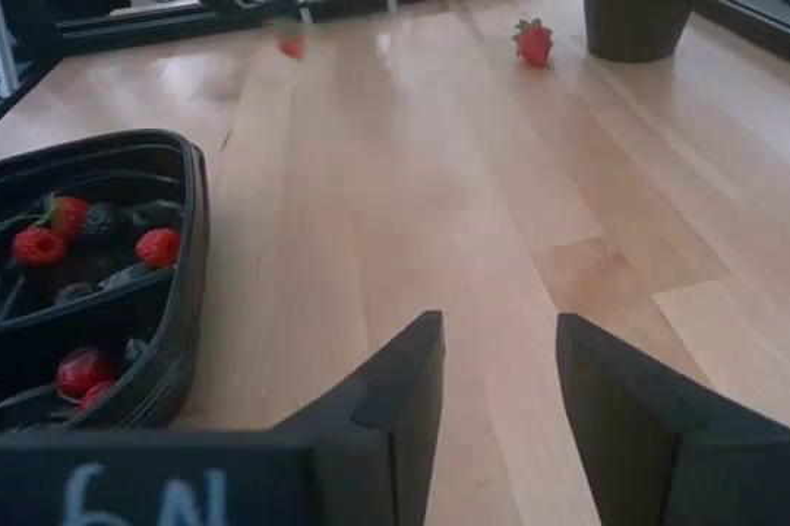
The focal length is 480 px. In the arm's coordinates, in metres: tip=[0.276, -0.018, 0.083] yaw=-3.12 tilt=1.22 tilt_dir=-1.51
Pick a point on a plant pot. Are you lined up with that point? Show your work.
Plant pot: at (634, 28)
Going straight down, the gripper lands at: (516, 507)
Gap right in the image ≈ 0.132 m
Gap up in the image ≈ 0.364 m
Image right, in the arm's axes = (cos(yaw), sin(yaw)) = (cos(-3.12), sin(-3.12)) = (-1.000, -0.022)
Image up, in the arm's axes = (-sin(yaw), cos(yaw)) = (0.022, -1.000)
Move = gap right * image right + gap up * image up = 0.132 * (-1.000, -0.022) + 0.364 * (0.022, -1.000) = (-0.124, -0.367) m
New position = tip + move = (0.276, -0.018) + (-0.124, -0.367) = (0.152, -0.385) m
Length of the move = sqrt((-0.124)^2 + (-0.367)^2) = 0.387 m
Lined up (within 0.02 m)? 0.387 >= 0.02, so no
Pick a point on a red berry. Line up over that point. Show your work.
Red berry: at (37, 241)
Going straight down, the gripper lands at: (516, 507)
Gap right in the image ≈ -0.266 m
Gap up in the image ≈ 0.144 m
Image right, in the arm's axes = (cos(yaw), sin(yaw)) = (cos(-3.12), sin(-3.12)) = (-1.000, -0.022)
Image up, in the arm's axes = (-sin(yaw), cos(yaw)) = (0.022, -1.000)
Move = gap right * image right + gap up * image up = -0.266 * (-1.000, -0.022) + 0.144 * (0.022, -1.000) = (0.269, -0.138) m
New position = tip + move = (0.276, -0.018) + (0.269, -0.138) = (0.545, -0.156) m
Length of the move = sqrt(0.269^2 + (-0.138)^2) = 0.302 m
Already lined up (within 0.02 m)? 0.302 >= 0.02, so no
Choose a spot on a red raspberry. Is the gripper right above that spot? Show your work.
Red raspberry: at (69, 211)
Going straight down, the gripper lands at: (516, 507)
Gap right in the image ≈ -0.255 m
Gap up in the image ≈ 0.166 m
Image right, in the arm's axes = (cos(yaw), sin(yaw)) = (cos(-3.12), sin(-3.12)) = (-1.000, -0.022)
Image up, in the arm's axes = (-sin(yaw), cos(yaw)) = (0.022, -1.000)
Move = gap right * image right + gap up * image up = -0.255 * (-1.000, -0.022) + 0.166 * (0.022, -1.000) = (0.259, -0.160) m
New position = tip + move = (0.276, -0.018) + (0.259, -0.160) = (0.535, -0.178) m
Length of the move = sqrt(0.259^2 + (-0.160)^2) = 0.304 m
Lined up (within 0.02 m)? 0.304 >= 0.02, so no
